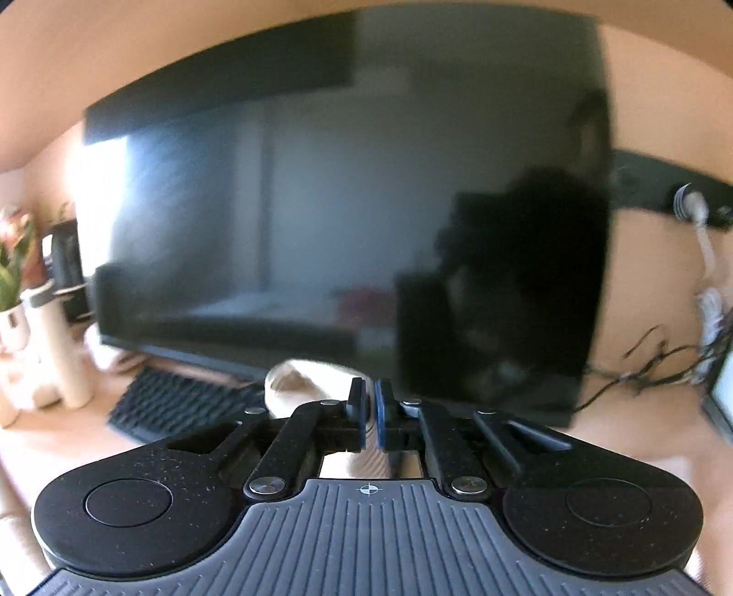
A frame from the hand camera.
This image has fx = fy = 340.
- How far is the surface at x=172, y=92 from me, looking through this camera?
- 35.5 centimetres
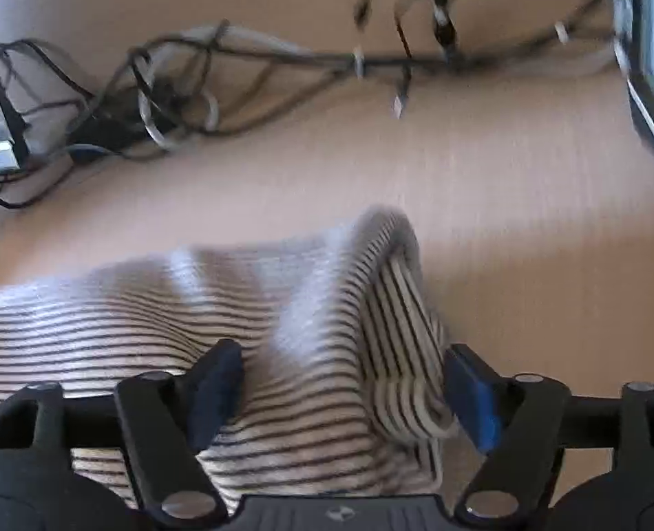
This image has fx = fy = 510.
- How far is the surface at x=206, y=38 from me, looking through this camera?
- 36.5 centimetres
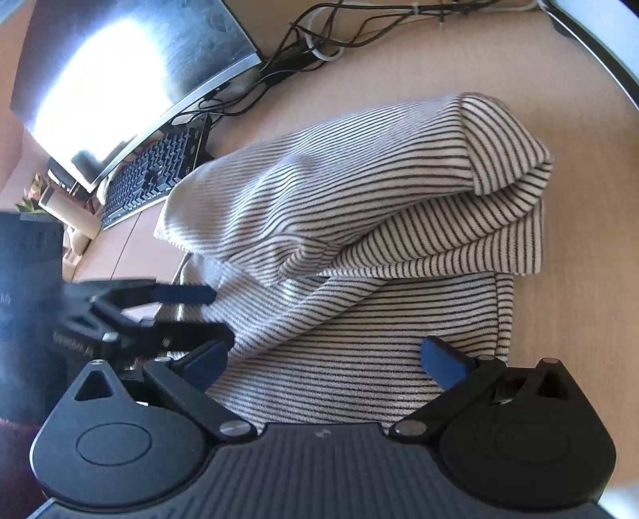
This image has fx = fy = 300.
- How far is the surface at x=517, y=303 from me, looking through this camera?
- 14.1 centimetres
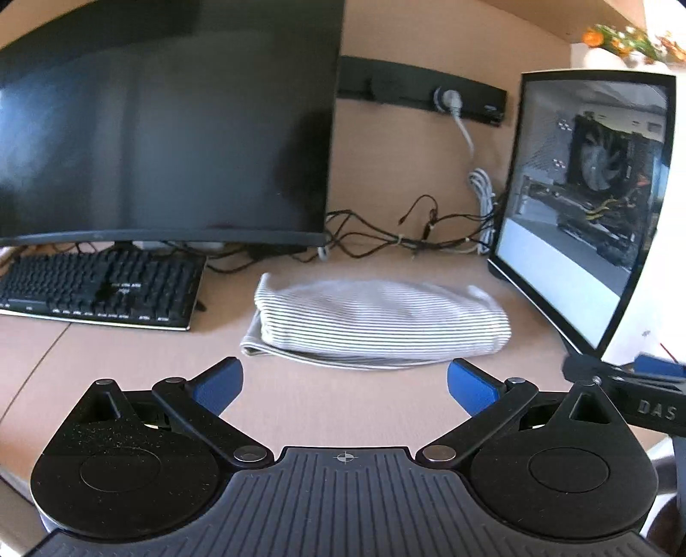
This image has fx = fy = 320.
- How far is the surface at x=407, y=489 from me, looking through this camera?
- 4.9 centimetres
